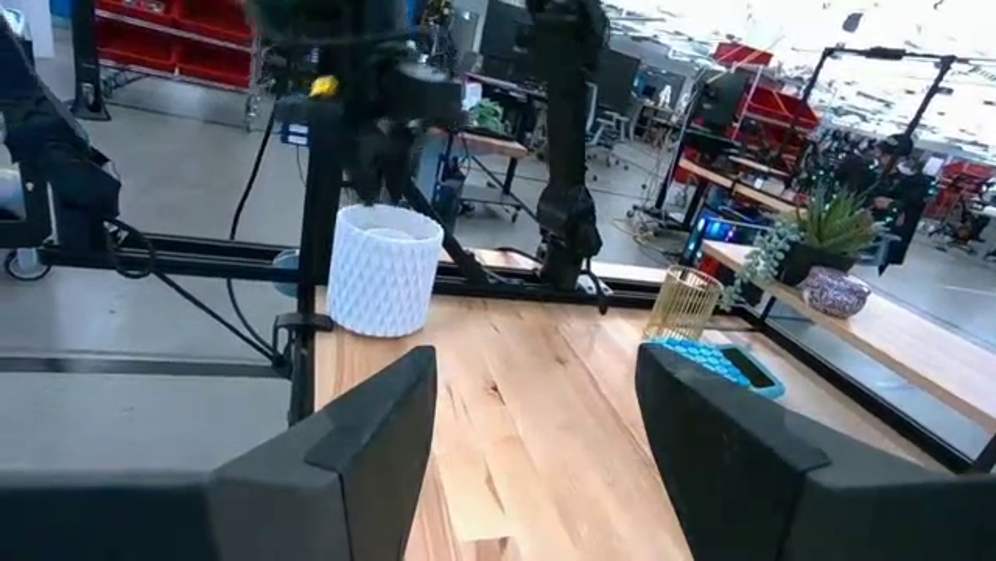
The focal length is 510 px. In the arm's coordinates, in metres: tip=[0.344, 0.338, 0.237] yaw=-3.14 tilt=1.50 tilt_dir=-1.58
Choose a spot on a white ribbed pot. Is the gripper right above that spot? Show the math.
White ribbed pot: pixel (385, 240)
Going straight down, the gripper lands: below the picture
Offset right in the picture: about -0.101 m
Offset up in the picture: about 0.391 m
Picture right, in the arm's axes = (cos(yaw), sin(yaw)) = (cos(-3.14), sin(-3.14)) = (-1.000, -0.002)
Picture up, in the arm's axes = (-sin(yaw), cos(yaw)) = (0.002, -1.000)
Move = offset right * picture right + offset up * picture up = -0.101 * (-1.000, -0.002) + 0.391 * (0.002, -1.000) = (0.102, -0.391) m
Target = tip + move = (0.344, 0.338) + (0.102, -0.391) = (0.446, -0.053) m
Distance to move = sqrt(0.102^2 + (-0.391)^2) = 0.404 m
Lined up (within 0.02 m)? 0.404 >= 0.02, so no
